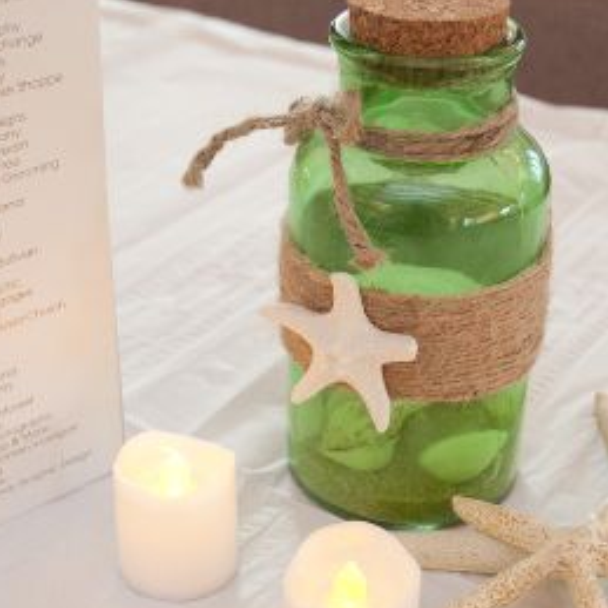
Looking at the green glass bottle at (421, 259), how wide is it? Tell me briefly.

Just about 6.4 centimeters.

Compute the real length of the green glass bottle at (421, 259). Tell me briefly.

It's about 13.2 centimeters long.

